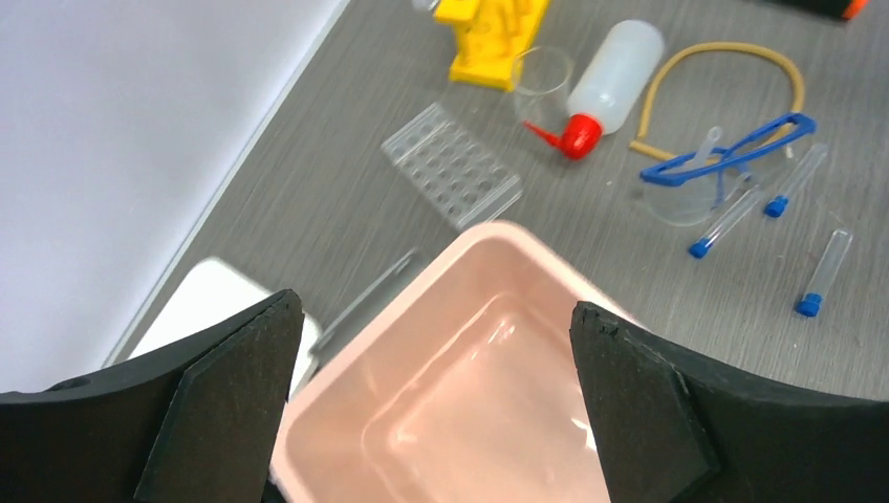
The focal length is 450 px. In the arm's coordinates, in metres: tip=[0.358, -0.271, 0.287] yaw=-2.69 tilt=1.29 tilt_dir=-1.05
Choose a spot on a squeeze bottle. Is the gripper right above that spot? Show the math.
Squeeze bottle: pixel (622, 67)
Where the gripper would land: (514, 394)
Error right in the picture: about 0.127 m
Error up in the picture: about 0.289 m
Picture right, in the arm's axes = (cos(yaw), sin(yaw)) = (cos(-2.69), sin(-2.69)) = (-0.900, -0.436)
Picture up, in the arm's axes = (-sin(yaw), cos(yaw)) = (0.436, -0.900)
Move = error right * picture right + error up * picture up = 0.127 * (-0.900, -0.436) + 0.289 * (0.436, -0.900) = (0.012, -0.315) m
New position = tip + move = (0.358, -0.271) + (0.012, -0.315) = (0.370, -0.586) m
Length of the move = sqrt(0.012^2 + (-0.315)^2) = 0.315 m
Lined up (within 0.02 m)? 0.315 >= 0.02, so no
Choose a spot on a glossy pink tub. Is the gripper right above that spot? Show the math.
Glossy pink tub: pixel (436, 418)
Where the gripper would land: (514, 394)
Error right in the picture: about -0.070 m
Error up in the picture: about -0.018 m
Picture right, in the arm's axes = (cos(yaw), sin(yaw)) = (cos(-2.69), sin(-2.69)) = (-0.900, -0.436)
Picture up, in the arm's axes = (-sin(yaw), cos(yaw)) = (0.436, -0.900)
Move = error right * picture right + error up * picture up = -0.070 * (-0.900, -0.436) + (-0.018) * (0.436, -0.900) = (0.055, 0.047) m
New position = tip + move = (0.358, -0.271) + (0.055, 0.047) = (0.413, -0.224) m
Length of the move = sqrt(0.055^2 + 0.047^2) = 0.072 m
Lined up (within 0.02 m)? 0.072 >= 0.02, so no
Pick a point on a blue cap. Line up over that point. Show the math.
Blue cap: pixel (809, 304)
Where the gripper would land: (514, 394)
Error right in the picture: about 0.239 m
Error up in the picture: about 0.060 m
Picture right, in the arm's axes = (cos(yaw), sin(yaw)) = (cos(-2.69), sin(-2.69)) = (-0.900, -0.436)
Picture up, in the arm's axes = (-sin(yaw), cos(yaw)) = (0.436, -0.900)
Move = error right * picture right + error up * picture up = 0.239 * (-0.900, -0.436) + 0.060 * (0.436, -0.900) = (-0.189, -0.158) m
New position = tip + move = (0.358, -0.271) + (-0.189, -0.158) = (0.169, -0.429) m
Length of the move = sqrt((-0.189)^2 + (-0.158)^2) = 0.246 m
Lined up before moving (within 0.02 m)? 0.246 >= 0.02, so no
